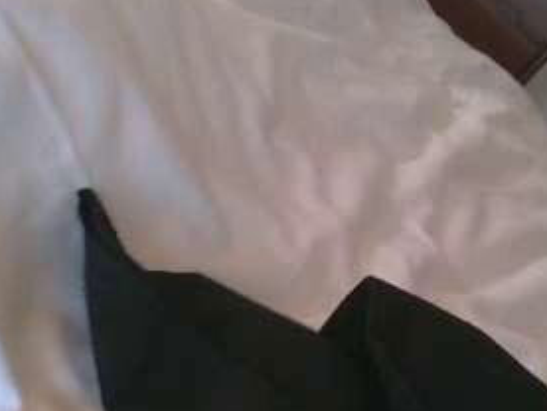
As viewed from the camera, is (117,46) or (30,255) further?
(117,46)

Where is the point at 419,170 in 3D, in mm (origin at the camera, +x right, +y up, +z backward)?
(118, 27, -629)

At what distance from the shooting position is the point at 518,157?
92.9 cm

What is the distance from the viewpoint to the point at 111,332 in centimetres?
25.8

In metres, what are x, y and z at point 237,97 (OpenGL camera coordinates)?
(-0.019, 0.059, -0.450)

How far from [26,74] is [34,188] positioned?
42 millimetres

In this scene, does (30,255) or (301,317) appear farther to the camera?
(301,317)

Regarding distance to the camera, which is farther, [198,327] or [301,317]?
[301,317]

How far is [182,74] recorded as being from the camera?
15.81 inches

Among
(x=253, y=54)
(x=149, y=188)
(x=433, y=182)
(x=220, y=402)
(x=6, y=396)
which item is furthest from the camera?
(x=433, y=182)

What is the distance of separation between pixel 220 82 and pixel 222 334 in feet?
0.63

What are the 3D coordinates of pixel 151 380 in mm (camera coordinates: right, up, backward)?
(-40, -58, -253)

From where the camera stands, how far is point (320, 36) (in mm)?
693

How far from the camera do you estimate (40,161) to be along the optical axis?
0.919ft

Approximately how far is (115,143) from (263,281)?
0.292 feet

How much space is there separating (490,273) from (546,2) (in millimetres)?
2561

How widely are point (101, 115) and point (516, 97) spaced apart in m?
1.12

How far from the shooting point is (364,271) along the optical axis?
0.41m

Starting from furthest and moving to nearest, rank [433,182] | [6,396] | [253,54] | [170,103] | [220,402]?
1. [433,182]
2. [253,54]
3. [170,103]
4. [220,402]
5. [6,396]

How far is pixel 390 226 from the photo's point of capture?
49.0 centimetres

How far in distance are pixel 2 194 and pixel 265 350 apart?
0.11m

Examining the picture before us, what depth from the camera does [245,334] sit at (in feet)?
0.95

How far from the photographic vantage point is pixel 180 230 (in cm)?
32.8
